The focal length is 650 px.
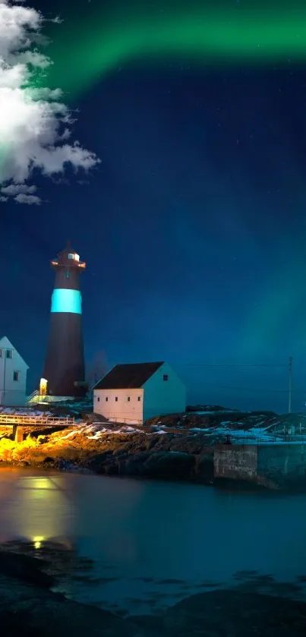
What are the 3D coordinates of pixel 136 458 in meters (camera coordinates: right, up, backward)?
(-0.86, -7.20, -33.50)

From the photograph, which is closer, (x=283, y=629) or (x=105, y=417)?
(x=283, y=629)

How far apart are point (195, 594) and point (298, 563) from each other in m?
4.17

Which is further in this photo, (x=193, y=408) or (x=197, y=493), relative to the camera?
(x=193, y=408)

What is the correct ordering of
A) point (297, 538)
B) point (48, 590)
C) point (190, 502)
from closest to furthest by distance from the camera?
1. point (48, 590)
2. point (297, 538)
3. point (190, 502)

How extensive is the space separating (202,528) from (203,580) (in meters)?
6.14

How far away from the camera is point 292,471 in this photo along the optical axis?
91.5 ft

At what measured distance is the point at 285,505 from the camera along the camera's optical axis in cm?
2414

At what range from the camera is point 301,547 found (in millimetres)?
18266

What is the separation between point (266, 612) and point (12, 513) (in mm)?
13041

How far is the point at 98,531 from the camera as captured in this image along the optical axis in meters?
20.4

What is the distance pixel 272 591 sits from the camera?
1388 cm

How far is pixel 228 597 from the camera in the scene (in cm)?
1311

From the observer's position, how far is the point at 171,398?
152ft

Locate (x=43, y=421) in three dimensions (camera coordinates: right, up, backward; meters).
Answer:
(-7.31, -6.90, -43.69)

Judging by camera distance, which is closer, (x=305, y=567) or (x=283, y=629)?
(x=283, y=629)

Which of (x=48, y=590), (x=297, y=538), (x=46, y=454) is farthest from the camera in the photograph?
(x=46, y=454)

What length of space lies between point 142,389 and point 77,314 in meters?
14.5

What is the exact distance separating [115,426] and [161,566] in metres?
27.2

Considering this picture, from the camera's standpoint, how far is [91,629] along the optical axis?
11.1 m

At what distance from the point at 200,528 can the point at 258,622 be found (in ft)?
31.2

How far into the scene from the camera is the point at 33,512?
23188 mm

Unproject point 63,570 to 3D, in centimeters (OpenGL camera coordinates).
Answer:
(-209, -587, -1523)
